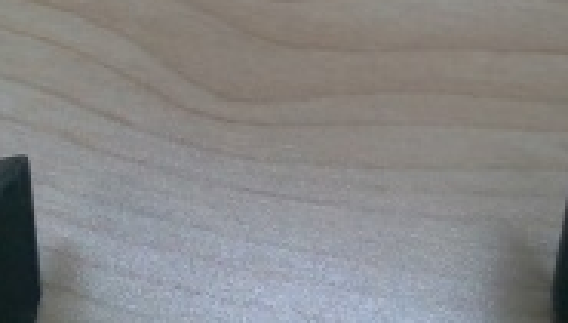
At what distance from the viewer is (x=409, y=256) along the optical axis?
110 mm

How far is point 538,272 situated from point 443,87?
37 millimetres

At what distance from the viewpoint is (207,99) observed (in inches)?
4.76

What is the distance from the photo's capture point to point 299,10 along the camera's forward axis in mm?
131

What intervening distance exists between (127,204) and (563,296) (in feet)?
0.232

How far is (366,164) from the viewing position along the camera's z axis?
0.385ft

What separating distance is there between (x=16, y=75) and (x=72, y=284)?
0.042 metres

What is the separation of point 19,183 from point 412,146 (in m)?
0.068

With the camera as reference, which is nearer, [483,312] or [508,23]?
[483,312]

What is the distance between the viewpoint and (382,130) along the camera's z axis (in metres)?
0.120

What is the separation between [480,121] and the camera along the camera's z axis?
0.123m

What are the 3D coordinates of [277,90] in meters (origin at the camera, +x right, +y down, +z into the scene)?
(-0.001, -0.013, 0.123)

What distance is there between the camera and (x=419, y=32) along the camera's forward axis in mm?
131

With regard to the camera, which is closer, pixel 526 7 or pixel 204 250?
pixel 204 250

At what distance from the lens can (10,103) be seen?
0.118 meters

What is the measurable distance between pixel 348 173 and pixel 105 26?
55 millimetres

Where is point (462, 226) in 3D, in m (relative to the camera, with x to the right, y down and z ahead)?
(0.029, 0.011, 0.113)

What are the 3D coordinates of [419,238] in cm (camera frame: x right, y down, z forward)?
(2.2, 1.3, 11.2)

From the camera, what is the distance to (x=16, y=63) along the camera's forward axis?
122mm

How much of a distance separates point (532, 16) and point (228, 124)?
0.064 m
